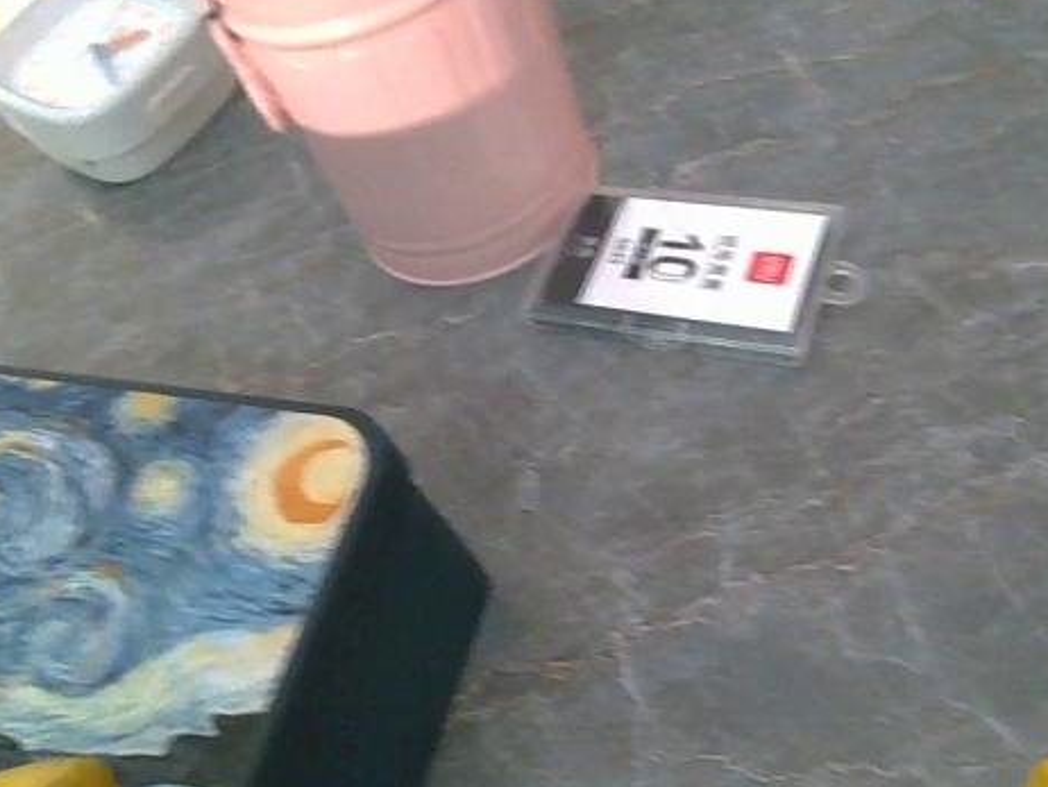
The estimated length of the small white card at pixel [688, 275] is 8.7 cm.
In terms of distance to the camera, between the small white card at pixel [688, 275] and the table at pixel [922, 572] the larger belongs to the small white card.
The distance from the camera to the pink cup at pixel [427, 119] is 25.0 cm.
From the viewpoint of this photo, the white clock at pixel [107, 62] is 38.0 cm away.
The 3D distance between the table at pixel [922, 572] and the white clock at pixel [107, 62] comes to 38.6 cm.
